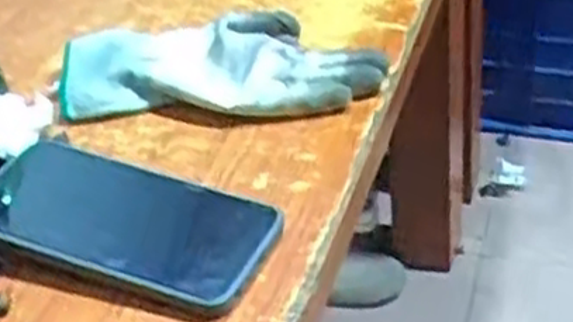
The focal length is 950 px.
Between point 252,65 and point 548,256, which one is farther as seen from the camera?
point 548,256

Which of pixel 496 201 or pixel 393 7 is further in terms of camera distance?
pixel 496 201

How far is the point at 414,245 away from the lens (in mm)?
1387

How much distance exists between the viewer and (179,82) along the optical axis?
0.621 metres

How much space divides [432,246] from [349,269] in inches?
6.70

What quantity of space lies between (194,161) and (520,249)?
0.902 meters

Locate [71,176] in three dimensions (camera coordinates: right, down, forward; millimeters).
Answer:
(-122, 9, 549)

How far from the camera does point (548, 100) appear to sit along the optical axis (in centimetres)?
157.7

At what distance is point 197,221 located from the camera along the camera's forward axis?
51.5cm

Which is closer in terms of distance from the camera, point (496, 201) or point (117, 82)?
point (117, 82)

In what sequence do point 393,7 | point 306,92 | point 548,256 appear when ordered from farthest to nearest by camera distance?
1. point 548,256
2. point 393,7
3. point 306,92

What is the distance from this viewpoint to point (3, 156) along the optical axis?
57.3 centimetres

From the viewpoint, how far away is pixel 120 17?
75.0cm

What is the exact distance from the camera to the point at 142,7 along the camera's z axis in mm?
743

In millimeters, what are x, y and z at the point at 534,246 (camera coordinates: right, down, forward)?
(366, 127, 1388)

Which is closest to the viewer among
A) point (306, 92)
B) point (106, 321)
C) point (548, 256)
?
point (106, 321)

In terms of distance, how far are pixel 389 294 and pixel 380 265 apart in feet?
0.139

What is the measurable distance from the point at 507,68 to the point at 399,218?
1.217 feet

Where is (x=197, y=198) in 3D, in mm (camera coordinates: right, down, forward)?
(-49, 21, 528)

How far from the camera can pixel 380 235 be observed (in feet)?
4.570

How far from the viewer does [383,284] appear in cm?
126.6

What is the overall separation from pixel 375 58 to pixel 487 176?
2.963 ft

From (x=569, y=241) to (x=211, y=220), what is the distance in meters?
1.010
